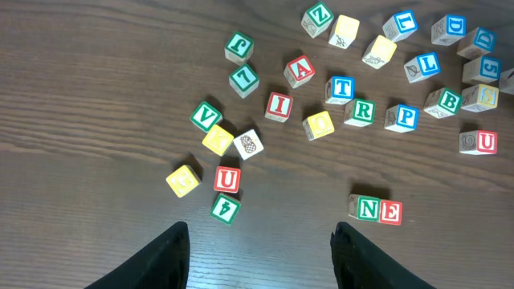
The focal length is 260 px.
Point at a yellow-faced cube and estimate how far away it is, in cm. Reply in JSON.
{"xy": [218, 139], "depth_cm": 33.2}
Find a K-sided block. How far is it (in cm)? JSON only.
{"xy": [477, 43], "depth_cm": 37.4}
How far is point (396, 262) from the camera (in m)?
0.065
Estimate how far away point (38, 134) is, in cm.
34.4
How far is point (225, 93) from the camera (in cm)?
36.9
